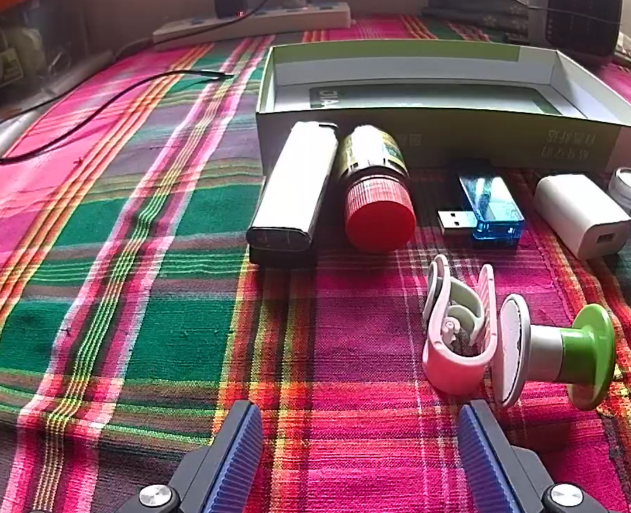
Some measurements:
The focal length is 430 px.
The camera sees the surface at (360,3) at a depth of 0.568 metres.
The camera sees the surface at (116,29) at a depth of 0.579 metres.
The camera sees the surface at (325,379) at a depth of 0.134 metres.
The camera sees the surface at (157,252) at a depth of 0.187 metres.
